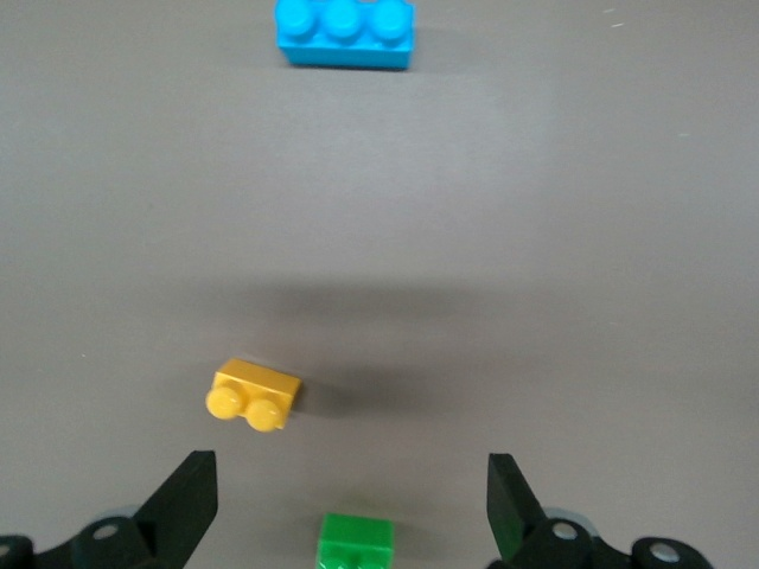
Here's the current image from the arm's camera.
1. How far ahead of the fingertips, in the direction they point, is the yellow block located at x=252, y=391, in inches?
7.7
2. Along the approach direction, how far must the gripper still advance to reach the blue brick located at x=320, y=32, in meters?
0.175
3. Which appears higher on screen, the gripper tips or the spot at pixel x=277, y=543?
the gripper tips
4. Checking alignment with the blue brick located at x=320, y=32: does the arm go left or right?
left
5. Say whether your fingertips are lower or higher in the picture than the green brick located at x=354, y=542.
higher
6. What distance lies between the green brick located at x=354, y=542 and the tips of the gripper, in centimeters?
27.6
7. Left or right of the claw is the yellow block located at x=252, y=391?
left
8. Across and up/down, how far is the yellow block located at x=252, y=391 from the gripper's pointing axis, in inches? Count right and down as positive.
-3.7, 1.4
